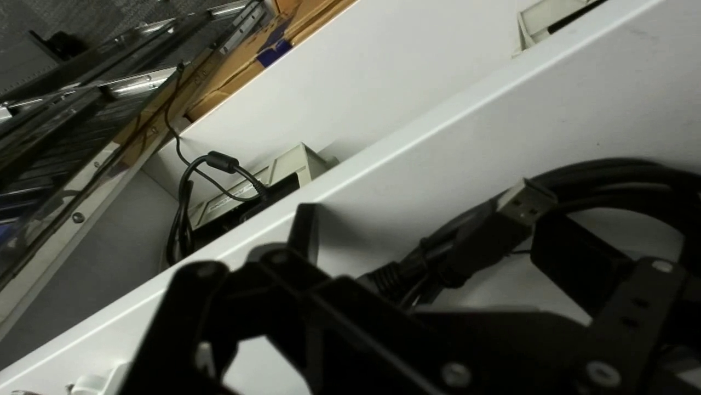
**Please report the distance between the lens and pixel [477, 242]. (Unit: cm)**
roughly 13.6 centimetres

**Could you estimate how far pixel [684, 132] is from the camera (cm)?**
roughly 13.7 centimetres

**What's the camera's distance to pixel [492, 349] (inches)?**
roughly 3.3 inches

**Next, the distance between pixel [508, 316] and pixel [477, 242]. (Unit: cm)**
roughly 4.4 centimetres

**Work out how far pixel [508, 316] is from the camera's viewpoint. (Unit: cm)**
roughly 9.4 centimetres

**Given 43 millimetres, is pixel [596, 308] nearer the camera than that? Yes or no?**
no

